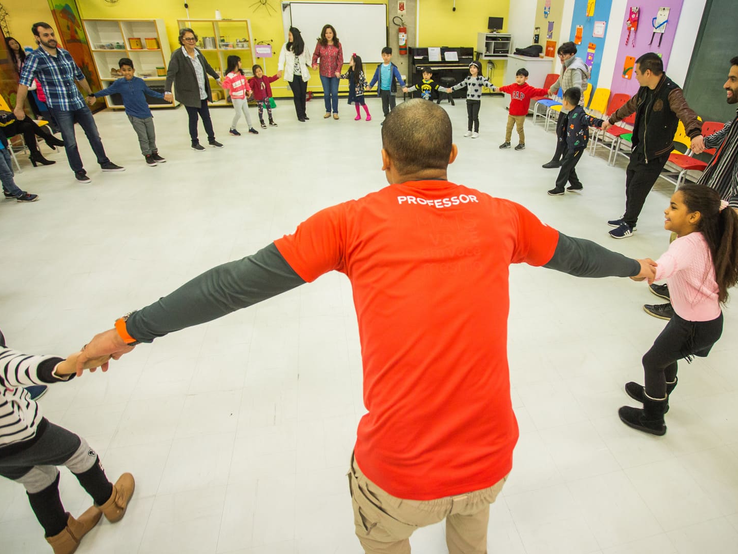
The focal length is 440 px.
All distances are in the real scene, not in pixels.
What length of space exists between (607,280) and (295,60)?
7.00 metres

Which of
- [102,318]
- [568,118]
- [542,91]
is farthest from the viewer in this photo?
[542,91]

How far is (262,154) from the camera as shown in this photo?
657cm

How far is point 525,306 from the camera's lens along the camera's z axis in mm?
3031

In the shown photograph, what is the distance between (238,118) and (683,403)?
298 inches

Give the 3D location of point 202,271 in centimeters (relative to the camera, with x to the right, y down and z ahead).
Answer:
(-133, -5, 356)

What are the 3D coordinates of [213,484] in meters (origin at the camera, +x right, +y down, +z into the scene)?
(-0.67, 0.90, 1.92)

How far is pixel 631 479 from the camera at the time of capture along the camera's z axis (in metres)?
1.87

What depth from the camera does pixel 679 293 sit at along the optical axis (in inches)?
70.9

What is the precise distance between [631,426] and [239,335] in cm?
226

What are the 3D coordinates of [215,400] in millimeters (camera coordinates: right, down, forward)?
(-815, 658, 2353)

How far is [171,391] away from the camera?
2.42 meters

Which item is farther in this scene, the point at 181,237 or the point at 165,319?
the point at 181,237

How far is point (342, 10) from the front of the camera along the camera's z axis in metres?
10.0

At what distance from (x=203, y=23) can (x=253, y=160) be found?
5735mm

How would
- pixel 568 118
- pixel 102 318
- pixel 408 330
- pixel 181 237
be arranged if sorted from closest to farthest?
pixel 408 330 → pixel 102 318 → pixel 181 237 → pixel 568 118

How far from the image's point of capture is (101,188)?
539 cm

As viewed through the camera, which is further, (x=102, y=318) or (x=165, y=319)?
(x=102, y=318)

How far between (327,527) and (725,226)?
2.00 metres

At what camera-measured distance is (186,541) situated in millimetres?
1716

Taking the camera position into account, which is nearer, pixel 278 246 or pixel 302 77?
pixel 278 246

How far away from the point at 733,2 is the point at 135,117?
7.01m

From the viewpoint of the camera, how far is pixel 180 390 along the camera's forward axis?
242 centimetres
